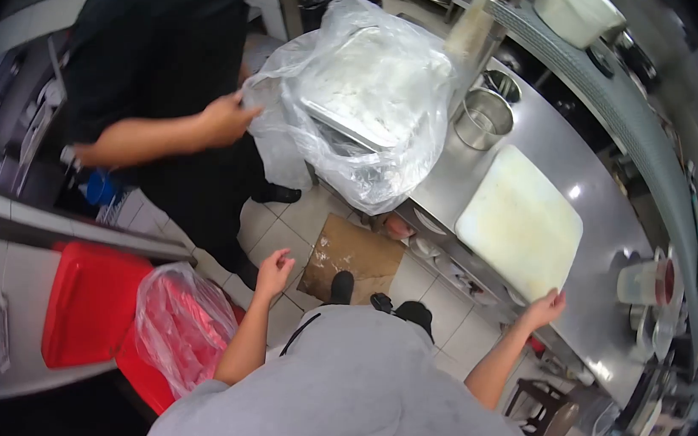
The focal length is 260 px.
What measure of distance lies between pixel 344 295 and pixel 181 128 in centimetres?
115.5

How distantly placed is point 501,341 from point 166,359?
124.6 centimetres

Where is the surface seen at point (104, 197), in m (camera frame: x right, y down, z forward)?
(-1.922, -0.185, 1.384)

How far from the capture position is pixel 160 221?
4.890 ft

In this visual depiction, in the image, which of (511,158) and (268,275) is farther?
(511,158)

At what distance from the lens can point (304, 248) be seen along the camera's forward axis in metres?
1.433

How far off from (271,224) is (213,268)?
2.088 feet

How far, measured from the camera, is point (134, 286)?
76.1 cm

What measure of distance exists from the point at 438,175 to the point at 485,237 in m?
0.199

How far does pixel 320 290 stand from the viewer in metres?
1.364

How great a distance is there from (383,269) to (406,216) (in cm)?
52.2

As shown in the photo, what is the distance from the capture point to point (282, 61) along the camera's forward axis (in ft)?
2.141

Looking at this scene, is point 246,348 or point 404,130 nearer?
point 246,348

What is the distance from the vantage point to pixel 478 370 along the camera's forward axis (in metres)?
0.412

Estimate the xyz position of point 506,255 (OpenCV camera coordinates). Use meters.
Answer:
(0.393, 0.090, 0.566)

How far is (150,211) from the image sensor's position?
150.2 cm

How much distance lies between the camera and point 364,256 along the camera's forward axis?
1402 millimetres

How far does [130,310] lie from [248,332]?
791 mm

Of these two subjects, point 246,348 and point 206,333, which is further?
point 206,333

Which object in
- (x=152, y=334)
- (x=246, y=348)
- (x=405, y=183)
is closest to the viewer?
(x=246, y=348)

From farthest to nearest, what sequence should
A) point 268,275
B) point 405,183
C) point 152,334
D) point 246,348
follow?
point 152,334 → point 405,183 → point 268,275 → point 246,348

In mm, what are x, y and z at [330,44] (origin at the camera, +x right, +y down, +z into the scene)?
(-46, -439, 554)

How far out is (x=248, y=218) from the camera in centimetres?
147.8
